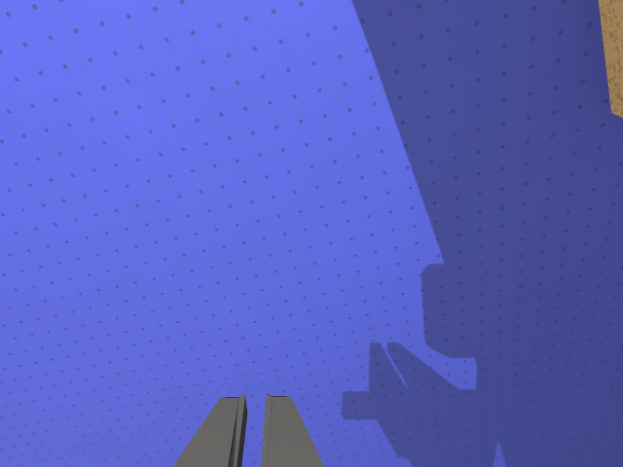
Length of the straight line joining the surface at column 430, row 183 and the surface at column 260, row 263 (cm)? 11.1
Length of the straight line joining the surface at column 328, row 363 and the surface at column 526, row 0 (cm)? 24.7
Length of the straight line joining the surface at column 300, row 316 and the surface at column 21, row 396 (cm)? 22.8
